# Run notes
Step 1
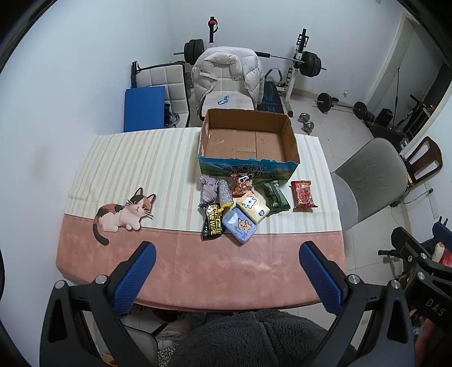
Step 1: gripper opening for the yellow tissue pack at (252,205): 6.0 centimetres
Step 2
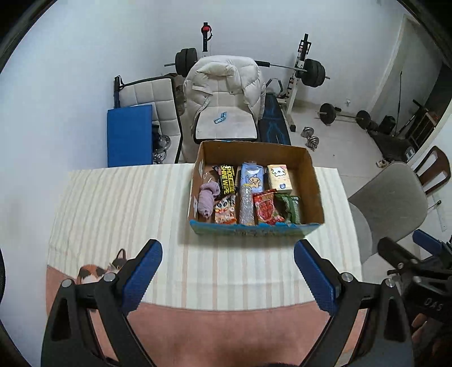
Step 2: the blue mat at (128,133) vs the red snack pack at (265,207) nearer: the red snack pack
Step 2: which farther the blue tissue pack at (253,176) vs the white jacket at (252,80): the white jacket
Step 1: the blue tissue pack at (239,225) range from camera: 50.5 centimetres
